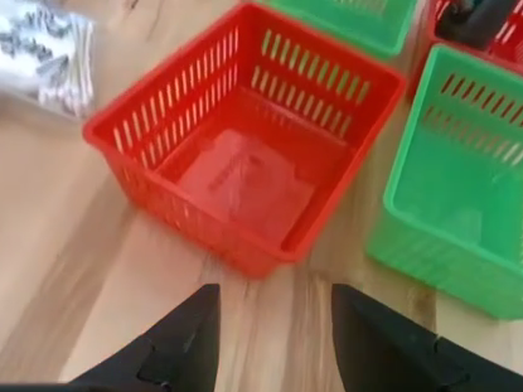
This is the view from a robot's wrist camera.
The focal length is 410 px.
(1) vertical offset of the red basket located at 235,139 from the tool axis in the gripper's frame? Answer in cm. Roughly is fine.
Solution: up by 2
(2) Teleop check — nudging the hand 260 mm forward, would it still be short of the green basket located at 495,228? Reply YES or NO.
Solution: NO.
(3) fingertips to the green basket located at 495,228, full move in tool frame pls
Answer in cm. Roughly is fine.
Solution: right by 15, then down by 3, then forward by 15
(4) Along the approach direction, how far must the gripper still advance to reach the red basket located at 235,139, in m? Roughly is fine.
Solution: 0.18
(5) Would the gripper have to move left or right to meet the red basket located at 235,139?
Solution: left
